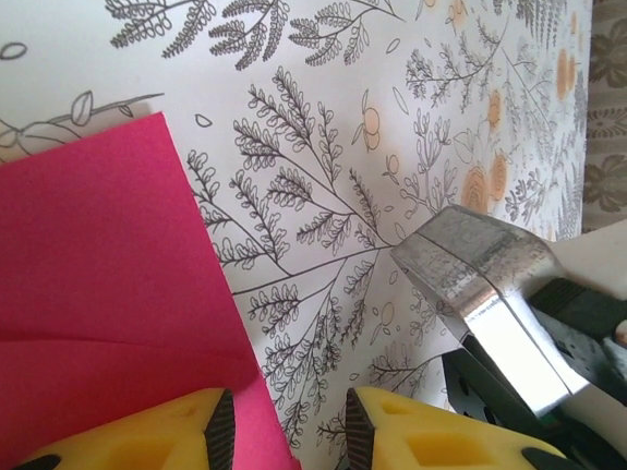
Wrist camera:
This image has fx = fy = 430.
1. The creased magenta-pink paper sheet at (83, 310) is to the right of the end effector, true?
Nope.
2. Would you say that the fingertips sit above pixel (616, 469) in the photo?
Yep.
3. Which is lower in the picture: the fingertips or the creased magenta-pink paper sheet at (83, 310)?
The fingertips.
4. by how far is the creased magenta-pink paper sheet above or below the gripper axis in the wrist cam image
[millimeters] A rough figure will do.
up 30
